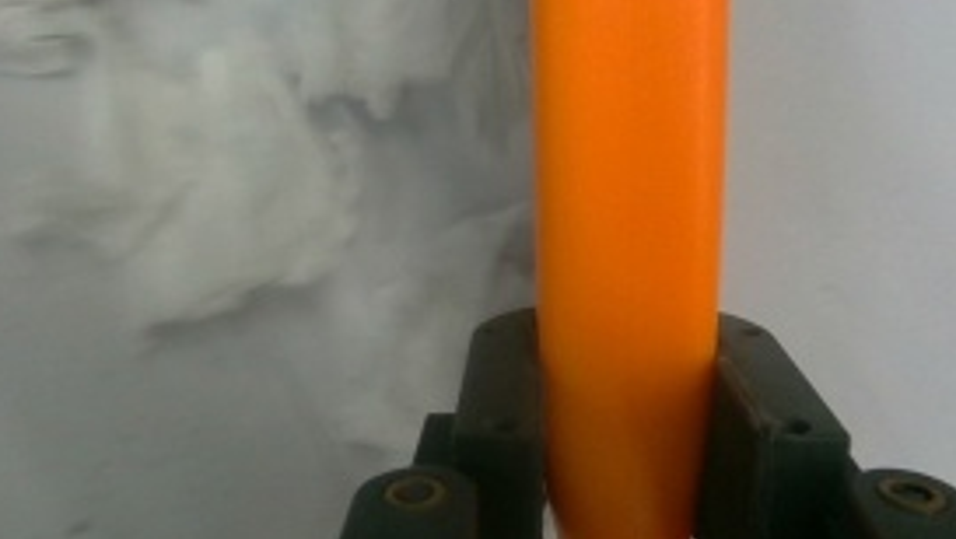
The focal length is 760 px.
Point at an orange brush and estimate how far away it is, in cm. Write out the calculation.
Location: (625, 176)
Edge pixels: (537, 332), (716, 332)
Apparent size = 716 - 537 = 179 px
Physical size ≈ 2.1 cm
Depth = focal length * physical size / apparent size = 760 * 2.1 / 179 = 8.9 cm
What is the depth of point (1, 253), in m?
0.142
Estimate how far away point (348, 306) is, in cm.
15.2
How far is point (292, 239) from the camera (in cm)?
13.7
